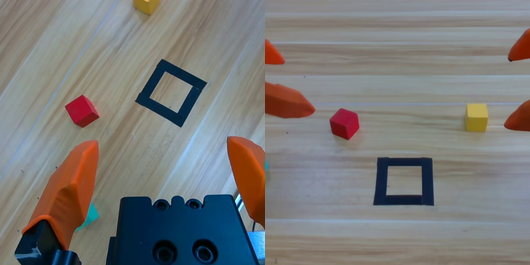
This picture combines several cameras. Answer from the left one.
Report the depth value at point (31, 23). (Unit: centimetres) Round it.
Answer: 50 centimetres
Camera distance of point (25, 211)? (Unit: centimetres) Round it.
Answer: 43 centimetres
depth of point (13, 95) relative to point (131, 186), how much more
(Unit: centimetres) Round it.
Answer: 7 centimetres
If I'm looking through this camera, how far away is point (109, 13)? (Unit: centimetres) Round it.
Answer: 47 centimetres
